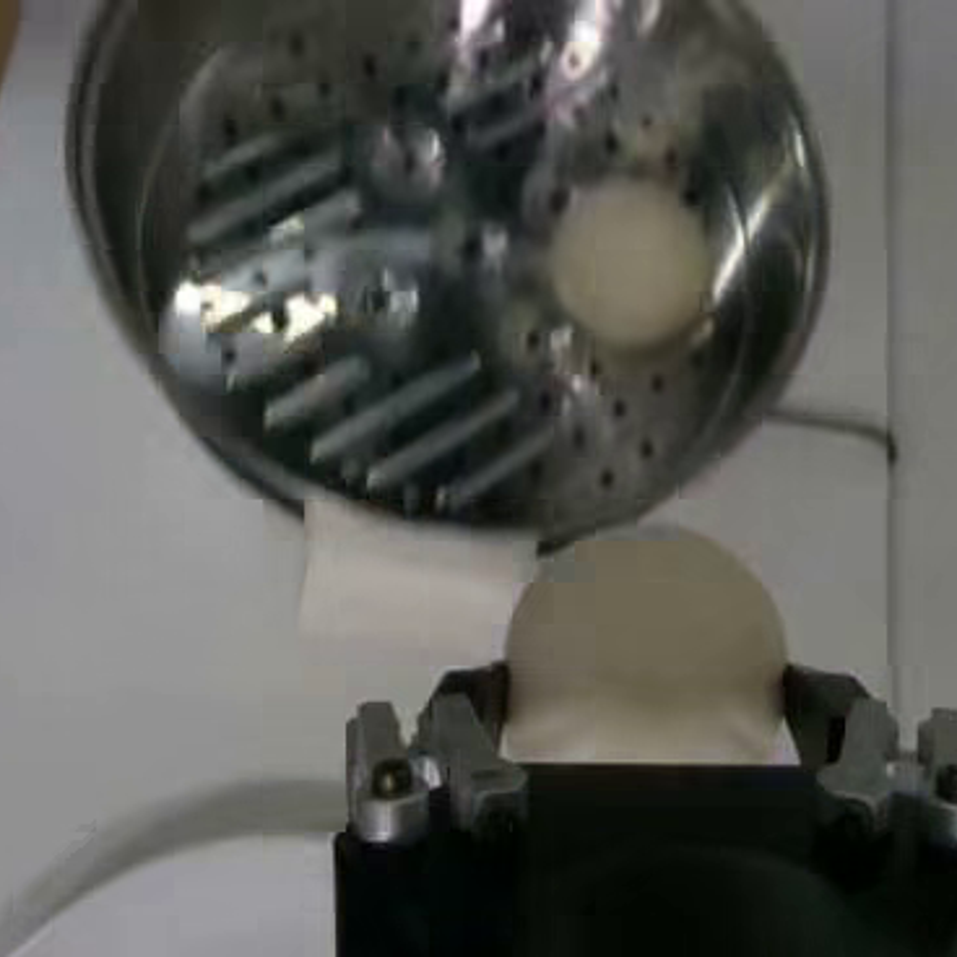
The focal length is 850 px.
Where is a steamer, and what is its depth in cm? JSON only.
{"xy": [443, 237], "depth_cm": 39.8}
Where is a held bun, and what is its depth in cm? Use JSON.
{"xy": [643, 643], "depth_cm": 22.1}
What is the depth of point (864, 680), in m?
0.56
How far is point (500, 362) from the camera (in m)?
0.39
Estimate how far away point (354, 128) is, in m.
0.40
